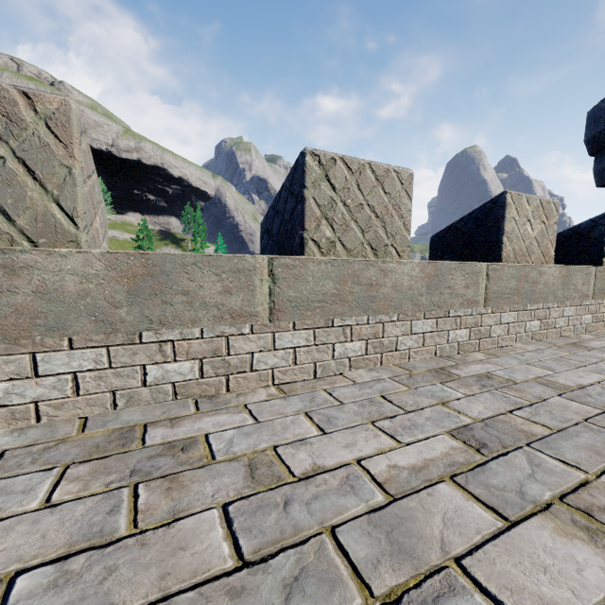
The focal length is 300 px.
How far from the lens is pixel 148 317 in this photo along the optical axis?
2.02 m

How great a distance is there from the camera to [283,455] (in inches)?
61.5

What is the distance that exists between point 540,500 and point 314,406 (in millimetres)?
1233

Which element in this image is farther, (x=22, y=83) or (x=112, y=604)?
(x=22, y=83)

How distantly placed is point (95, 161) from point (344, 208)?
79224 millimetres

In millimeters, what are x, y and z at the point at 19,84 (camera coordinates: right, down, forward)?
(-49166, -37839, 52531)

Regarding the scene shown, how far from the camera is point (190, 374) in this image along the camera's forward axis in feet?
7.18

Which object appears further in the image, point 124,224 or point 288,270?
point 124,224

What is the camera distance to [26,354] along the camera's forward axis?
1767mm

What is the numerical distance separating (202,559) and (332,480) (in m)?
0.60

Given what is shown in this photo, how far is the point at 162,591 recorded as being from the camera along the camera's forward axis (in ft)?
2.97

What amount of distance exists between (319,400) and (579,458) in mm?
1442

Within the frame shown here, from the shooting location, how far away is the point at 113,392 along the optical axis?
78.2 inches

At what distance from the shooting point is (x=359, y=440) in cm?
171

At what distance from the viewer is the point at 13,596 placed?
87 cm

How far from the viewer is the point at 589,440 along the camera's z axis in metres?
1.71

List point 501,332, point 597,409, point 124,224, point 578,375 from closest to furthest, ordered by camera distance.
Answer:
point 597,409
point 578,375
point 501,332
point 124,224

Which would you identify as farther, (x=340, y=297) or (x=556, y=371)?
(x=556, y=371)

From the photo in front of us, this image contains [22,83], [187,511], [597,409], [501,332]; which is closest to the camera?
[187,511]

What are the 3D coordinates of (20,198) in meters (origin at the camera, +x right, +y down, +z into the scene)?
(-1.76, -0.65, 1.88)

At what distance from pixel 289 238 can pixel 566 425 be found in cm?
252

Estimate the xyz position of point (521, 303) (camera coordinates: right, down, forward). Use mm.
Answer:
(2840, 18, 3926)

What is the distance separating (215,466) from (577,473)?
1.73 metres
